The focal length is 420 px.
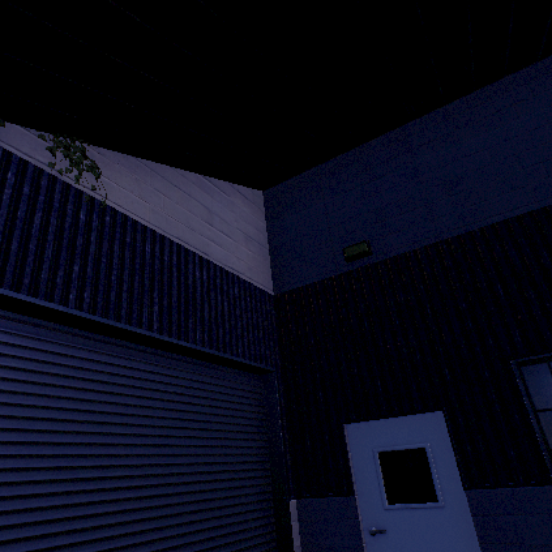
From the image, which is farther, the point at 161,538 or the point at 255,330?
the point at 255,330

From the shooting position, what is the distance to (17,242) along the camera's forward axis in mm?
3867

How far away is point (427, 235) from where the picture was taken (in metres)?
6.98

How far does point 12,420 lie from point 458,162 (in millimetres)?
7147

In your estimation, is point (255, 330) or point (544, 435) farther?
point (255, 330)

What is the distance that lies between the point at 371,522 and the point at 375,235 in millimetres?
4463

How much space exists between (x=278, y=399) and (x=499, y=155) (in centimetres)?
528

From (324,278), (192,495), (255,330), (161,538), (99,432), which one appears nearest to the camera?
(99,432)

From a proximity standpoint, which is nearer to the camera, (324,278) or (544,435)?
(544,435)

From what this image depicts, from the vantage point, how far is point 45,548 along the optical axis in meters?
3.48

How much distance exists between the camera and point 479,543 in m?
5.37

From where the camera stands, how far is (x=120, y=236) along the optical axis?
5075 millimetres

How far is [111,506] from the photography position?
13.5 ft

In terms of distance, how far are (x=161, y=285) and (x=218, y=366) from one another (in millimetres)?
1750

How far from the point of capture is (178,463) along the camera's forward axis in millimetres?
5042

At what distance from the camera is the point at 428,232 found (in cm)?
698

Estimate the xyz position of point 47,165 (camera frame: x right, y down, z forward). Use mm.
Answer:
(-2521, -1225, 4432)

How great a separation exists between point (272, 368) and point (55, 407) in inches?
151

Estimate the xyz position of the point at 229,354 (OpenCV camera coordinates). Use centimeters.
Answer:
(-73, 118, 631)

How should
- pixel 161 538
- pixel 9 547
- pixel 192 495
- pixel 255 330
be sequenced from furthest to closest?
pixel 255 330, pixel 192 495, pixel 161 538, pixel 9 547

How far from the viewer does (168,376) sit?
5.34 meters

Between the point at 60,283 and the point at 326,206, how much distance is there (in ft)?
17.6

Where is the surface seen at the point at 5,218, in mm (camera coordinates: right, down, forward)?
(-2588, -552, 3834)
